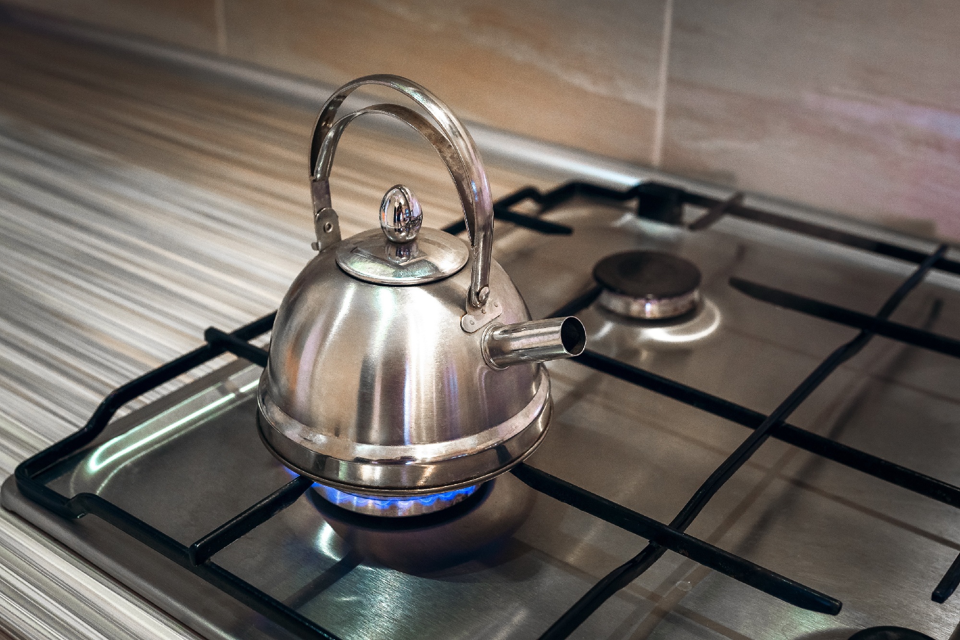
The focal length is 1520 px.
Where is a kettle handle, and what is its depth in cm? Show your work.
Position in the image: (442, 143)
Endpoints: (329, 97), (492, 229)
Size in the image = √((492 - 329)² + (229 - 97)²) = 210 px
Actual size ≈ 11.9 cm
Distance from the camera = focal length × actual size / size in the image = 1520 × 11.9 / 210 = 86.1 cm
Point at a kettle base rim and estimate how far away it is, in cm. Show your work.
Position in the image: (414, 469)
Endpoints: (285, 466), (538, 446)
Size in the image = √((538 - 285)² + (466 - 446)²) = 254 px
Actual size ≈ 14.8 cm
Distance from the camera = focal length × actual size / size in the image = 1520 × 14.8 / 254 = 88.6 cm
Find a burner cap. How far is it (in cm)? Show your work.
Position in the image: (648, 284)
Endpoints: (596, 280), (698, 290)
Size in the image = √((698 - 596)² + (290 - 280)²) = 102 px
Actual size ≈ 8.2 cm
Distance from the camera = focal length × actual size / size in the image = 1520 × 8.2 / 102 = 122.2 cm
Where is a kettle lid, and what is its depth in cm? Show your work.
Position in the image: (401, 246)
Endpoints: (337, 245), (467, 246)
Size in the image = √((467 - 337)² + (246 - 245)²) = 130 px
Actual size ≈ 7.7 cm
Distance from the camera = focal length × actual size / size in the image = 1520 × 7.7 / 130 = 90.0 cm
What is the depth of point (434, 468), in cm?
87.1
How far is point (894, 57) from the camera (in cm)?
128.0
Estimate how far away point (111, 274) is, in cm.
126.2
